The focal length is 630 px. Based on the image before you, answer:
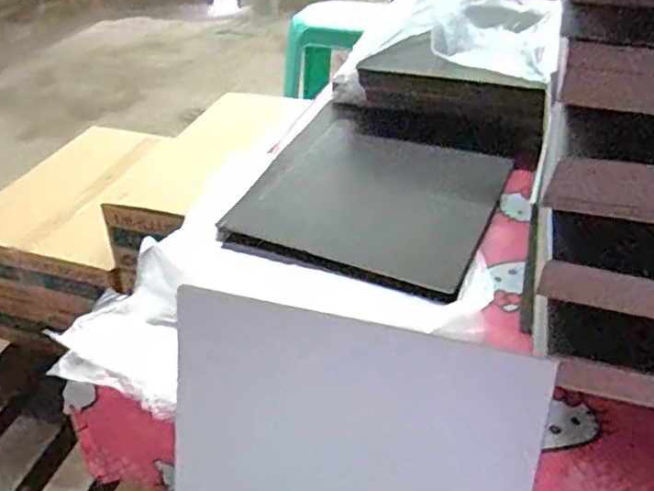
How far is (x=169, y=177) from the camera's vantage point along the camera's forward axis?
1.424 meters

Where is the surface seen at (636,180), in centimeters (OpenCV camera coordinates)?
(19.0, -4.0, 38.9)

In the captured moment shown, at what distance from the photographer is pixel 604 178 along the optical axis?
1.284ft

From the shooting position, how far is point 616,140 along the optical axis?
1.238 feet

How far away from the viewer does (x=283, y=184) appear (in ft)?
2.407

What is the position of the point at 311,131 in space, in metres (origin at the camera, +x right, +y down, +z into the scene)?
(-0.021, -0.156, 0.857)

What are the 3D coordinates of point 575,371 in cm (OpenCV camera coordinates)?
(17.6, 8.9, 44.8)

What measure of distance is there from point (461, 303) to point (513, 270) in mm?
83

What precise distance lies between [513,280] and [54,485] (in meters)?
0.896

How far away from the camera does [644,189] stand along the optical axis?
0.391 metres

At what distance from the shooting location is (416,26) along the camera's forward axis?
2.921 feet

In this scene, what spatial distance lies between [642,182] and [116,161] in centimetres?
129.9

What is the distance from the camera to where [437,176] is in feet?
2.532

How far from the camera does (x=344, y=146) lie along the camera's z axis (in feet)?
2.707

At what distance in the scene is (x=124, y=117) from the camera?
8.712 ft

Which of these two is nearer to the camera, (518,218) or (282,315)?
(282,315)

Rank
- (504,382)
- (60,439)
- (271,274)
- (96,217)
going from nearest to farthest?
(504,382), (271,274), (60,439), (96,217)

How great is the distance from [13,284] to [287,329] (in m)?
1.035

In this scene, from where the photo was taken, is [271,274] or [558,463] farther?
[271,274]

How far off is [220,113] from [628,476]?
118.7 centimetres

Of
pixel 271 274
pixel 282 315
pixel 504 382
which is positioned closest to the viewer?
pixel 504 382

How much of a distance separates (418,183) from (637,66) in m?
0.413

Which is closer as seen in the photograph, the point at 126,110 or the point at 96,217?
the point at 96,217
